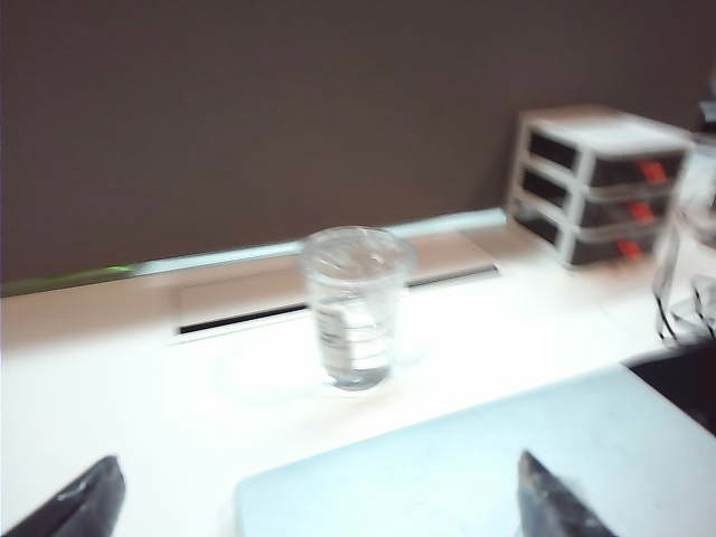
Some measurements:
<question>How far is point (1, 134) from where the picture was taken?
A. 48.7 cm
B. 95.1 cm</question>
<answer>A</answer>
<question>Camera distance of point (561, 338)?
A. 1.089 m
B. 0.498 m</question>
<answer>B</answer>
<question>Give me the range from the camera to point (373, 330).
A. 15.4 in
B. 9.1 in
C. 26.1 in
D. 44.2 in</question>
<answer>A</answer>
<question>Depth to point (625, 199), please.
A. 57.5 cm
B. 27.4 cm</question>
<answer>A</answer>
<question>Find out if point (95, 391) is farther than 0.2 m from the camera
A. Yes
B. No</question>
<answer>A</answer>
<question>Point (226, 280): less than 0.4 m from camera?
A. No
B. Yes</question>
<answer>A</answer>
